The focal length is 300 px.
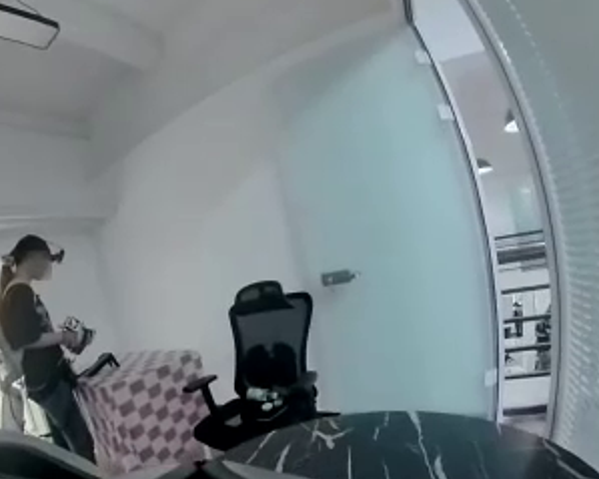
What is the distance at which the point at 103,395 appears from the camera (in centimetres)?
107.6

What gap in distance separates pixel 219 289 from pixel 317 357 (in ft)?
2.810

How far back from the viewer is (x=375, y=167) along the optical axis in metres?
1.839

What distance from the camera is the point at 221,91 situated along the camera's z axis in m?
2.149

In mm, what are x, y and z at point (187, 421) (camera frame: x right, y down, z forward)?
(-603, 1034, 1411)

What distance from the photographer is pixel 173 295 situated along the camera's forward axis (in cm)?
225.7

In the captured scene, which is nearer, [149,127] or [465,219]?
[465,219]

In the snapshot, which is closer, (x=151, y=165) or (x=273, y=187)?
(x=273, y=187)

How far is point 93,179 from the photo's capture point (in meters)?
2.570

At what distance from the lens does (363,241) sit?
1843mm

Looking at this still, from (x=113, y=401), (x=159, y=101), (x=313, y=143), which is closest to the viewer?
(x=113, y=401)

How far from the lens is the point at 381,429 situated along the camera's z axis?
66.1 centimetres

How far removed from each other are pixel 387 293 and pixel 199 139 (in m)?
1.690

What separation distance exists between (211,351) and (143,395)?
3.039ft

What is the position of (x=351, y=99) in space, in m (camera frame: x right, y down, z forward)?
(0.334, -0.846, 1.883)

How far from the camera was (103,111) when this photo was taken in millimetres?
2546

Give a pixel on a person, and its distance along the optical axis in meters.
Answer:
[33, 337], 1.030 meters

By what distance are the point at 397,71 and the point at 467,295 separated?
1319 mm
